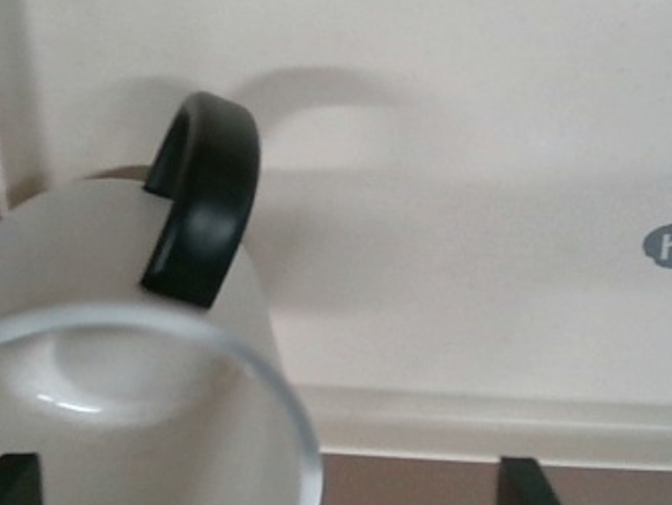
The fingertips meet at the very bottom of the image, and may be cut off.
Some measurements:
(1) How far apart are the fingertips and the white cup located at (x=100, y=471) in millimetres? No need to be exact.
Solution: The white cup located at (x=100, y=471) is 79 mm away.
(2) Measured only along the gripper's pointing direction, how far away from the fingertips is the cream tray located at (x=577, y=13) in millimetres? No need to be exact.
Solution: Around 50 mm forward.
(3) Seen from my wrist camera, is the cream tray located at (x=577, y=13) above or below my line, and how far in millimetres? No need to be exact.
Solution: I'd say 107 mm up.
(4) Which way should the end effector shift to line up with the cream tray located at (x=577, y=13), left or right?
Solution: Right, I think.
